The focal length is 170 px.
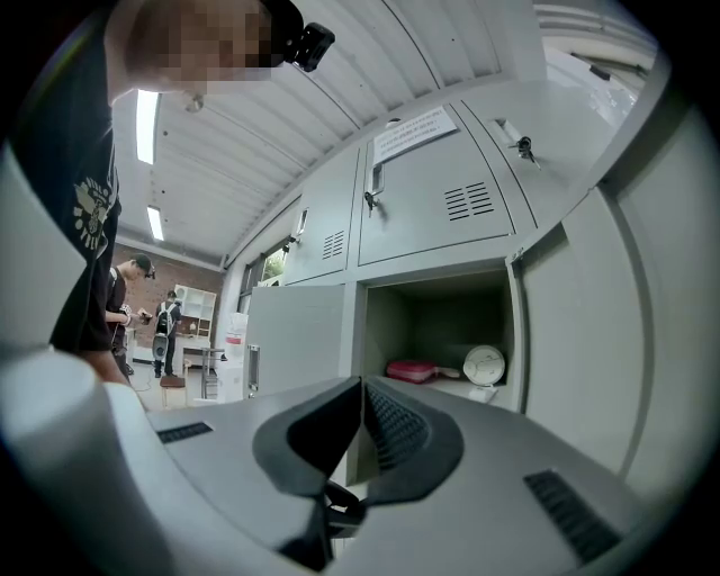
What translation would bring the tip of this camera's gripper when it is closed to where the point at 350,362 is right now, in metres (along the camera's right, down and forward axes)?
(-0.013, 0.076, 0.184)

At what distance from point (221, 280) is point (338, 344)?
5062mm

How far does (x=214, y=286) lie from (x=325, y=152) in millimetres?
4306

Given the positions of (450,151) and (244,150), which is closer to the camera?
(450,151)

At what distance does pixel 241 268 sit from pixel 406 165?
13.923ft

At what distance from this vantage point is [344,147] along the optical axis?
48.27 inches

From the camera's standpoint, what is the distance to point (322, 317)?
333 millimetres

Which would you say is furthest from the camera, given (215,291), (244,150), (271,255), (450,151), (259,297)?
(215,291)

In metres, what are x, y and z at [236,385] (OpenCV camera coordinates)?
(-1.235, 0.933, 1.328)

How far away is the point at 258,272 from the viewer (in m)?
2.980

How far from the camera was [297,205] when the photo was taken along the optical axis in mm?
1755

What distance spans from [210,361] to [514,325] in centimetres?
492.0

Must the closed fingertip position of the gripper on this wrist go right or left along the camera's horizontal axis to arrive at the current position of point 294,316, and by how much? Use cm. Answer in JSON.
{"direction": "left", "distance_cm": 13.9}

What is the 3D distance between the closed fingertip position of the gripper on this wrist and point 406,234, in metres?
0.238

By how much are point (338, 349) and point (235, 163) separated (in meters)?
2.344

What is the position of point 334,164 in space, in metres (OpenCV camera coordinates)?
(-0.093, -0.438, 0.504)

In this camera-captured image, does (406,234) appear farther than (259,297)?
No

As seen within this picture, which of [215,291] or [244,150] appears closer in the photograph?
[244,150]

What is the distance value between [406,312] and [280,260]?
96.80 inches

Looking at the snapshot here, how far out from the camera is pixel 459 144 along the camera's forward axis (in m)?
0.238

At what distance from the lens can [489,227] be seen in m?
0.191

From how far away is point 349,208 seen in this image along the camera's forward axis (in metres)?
0.388

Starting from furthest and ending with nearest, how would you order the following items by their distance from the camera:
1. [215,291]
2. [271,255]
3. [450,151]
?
1. [215,291]
2. [271,255]
3. [450,151]

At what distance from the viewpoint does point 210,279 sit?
11.659 feet

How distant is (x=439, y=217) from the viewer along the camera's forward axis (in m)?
0.241

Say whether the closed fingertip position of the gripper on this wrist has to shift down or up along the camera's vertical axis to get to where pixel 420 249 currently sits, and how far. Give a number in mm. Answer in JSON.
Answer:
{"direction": "up", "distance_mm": 118}

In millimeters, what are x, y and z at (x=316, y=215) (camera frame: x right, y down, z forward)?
(-136, -230, 480)
